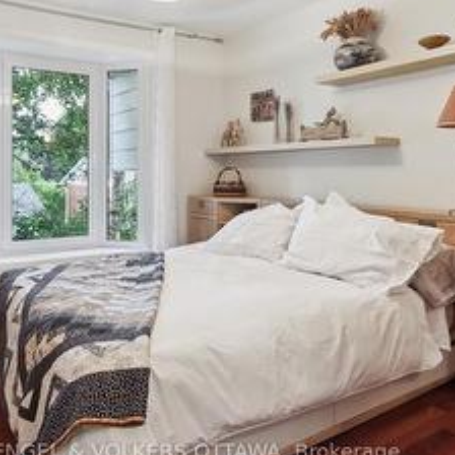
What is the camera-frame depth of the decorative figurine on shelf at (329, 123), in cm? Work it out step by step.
Opposite edges: (300, 127), (348, 128)
Real size parallel to the image plane ≈ 33.5 cm
Apparent size = √((348 − 300)² + (128 − 127)²) = 48 px
Focal length ≈ 470 px
Distance from the camera = focal length × real size / apparent size = 470 × 33.5 / 48 = 328.0 cm
